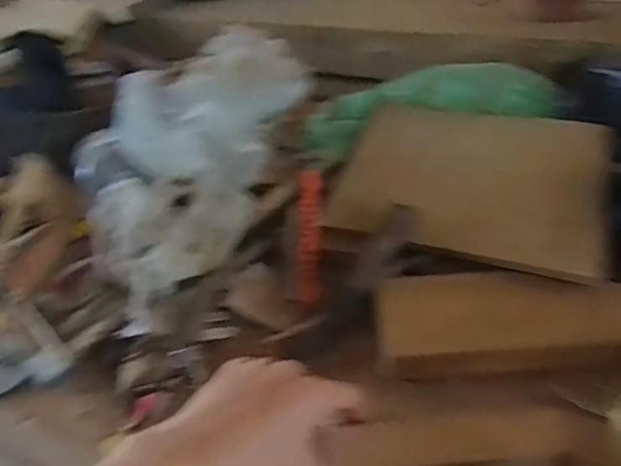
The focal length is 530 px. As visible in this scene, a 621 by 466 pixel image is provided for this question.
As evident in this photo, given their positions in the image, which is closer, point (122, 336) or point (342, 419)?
point (342, 419)

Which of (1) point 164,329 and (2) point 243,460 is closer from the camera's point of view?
(2) point 243,460

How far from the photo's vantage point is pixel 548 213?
664mm

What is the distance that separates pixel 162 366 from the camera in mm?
522

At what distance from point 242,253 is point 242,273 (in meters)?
0.030

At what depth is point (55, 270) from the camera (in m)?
0.640

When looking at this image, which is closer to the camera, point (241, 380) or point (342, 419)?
point (241, 380)

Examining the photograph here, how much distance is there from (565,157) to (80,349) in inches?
24.31

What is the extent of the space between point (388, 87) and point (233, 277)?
14.45 inches

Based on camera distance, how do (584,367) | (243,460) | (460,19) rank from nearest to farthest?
(243,460) → (584,367) → (460,19)

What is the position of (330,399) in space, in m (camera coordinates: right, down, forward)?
(0.013, 0.110, 0.349)

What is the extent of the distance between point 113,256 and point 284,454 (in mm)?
348

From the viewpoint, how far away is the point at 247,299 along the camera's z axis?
61.0 centimetres

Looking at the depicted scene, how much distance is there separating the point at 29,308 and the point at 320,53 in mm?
731

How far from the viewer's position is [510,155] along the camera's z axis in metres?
0.700

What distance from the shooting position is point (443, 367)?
0.512 meters

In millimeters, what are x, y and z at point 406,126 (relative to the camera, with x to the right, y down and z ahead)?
(135, -150, 743)

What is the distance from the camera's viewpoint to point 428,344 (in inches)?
20.65

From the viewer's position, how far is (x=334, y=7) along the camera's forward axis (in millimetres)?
1266

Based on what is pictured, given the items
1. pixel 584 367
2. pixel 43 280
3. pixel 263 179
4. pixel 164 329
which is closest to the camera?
pixel 584 367

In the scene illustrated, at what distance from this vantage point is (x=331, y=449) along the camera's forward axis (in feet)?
1.266

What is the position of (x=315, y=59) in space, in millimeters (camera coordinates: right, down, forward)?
(11, -353, 1073)

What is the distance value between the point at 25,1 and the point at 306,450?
1791 millimetres
